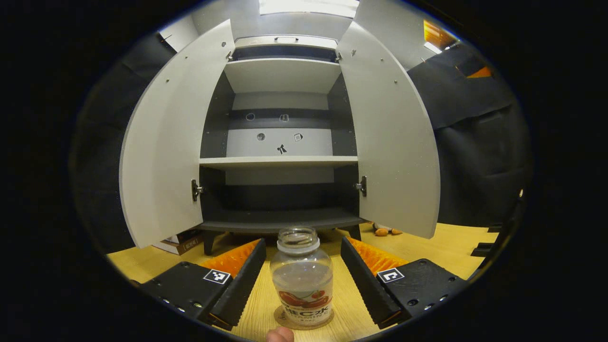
- the cabinet seen at (280, 142) depth (from camera): 64.6 centimeters
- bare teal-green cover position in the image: Bare teal-green cover not visible
